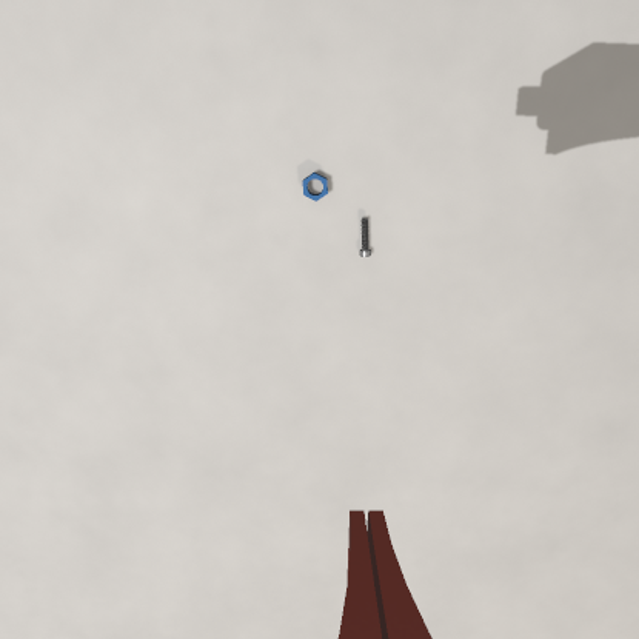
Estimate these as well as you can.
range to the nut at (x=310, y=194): 15.0 inches.
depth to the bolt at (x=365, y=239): 15.5 inches.
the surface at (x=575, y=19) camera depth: 13.6 inches.
